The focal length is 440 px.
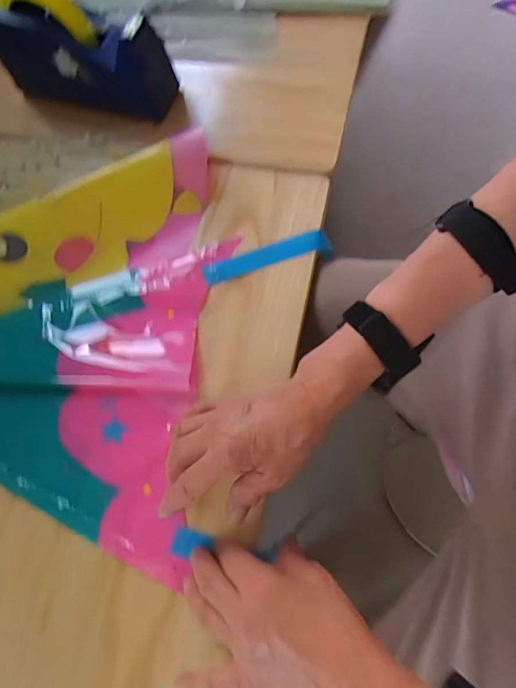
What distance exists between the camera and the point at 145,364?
1.472ft

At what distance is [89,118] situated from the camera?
0.57 metres

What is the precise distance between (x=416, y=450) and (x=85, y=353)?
53.3 centimetres

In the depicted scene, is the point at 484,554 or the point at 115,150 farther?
the point at 115,150

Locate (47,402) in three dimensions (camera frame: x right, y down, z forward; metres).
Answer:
(-0.206, 0.058, 0.446)

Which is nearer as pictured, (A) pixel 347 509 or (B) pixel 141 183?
(B) pixel 141 183

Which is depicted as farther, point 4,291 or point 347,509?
point 347,509

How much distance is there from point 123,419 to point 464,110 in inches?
47.97

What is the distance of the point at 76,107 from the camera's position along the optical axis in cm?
58.4

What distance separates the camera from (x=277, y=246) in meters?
0.48

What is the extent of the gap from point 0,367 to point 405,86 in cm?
114.6

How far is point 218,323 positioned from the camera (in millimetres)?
458

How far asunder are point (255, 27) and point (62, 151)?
0.981 feet

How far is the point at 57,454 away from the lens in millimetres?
431

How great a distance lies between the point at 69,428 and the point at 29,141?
15.39 inches

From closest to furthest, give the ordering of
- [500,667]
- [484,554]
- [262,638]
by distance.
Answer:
[262,638] < [500,667] < [484,554]

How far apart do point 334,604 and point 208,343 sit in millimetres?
259

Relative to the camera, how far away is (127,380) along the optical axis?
1.453ft

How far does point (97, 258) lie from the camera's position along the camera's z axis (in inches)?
19.80

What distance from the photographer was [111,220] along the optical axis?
506 mm

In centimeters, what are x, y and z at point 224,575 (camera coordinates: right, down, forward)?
(-2.5, 17.4, 32.7)

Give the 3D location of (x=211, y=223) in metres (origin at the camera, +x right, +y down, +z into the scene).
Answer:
(-0.051, -0.134, 0.501)

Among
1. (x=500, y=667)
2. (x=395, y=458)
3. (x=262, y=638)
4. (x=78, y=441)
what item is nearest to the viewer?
(x=262, y=638)
